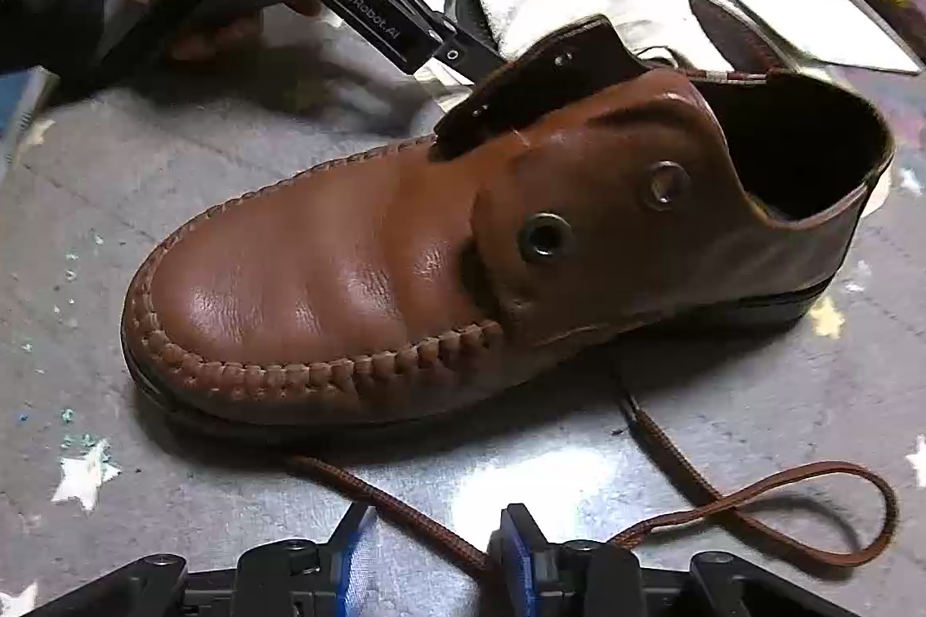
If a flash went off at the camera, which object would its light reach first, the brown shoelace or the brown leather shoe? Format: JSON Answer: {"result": "the brown leather shoe"}
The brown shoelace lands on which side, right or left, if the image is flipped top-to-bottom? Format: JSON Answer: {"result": "right"}
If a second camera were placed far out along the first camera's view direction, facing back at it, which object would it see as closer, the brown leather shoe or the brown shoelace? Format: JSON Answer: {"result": "the brown shoelace"}
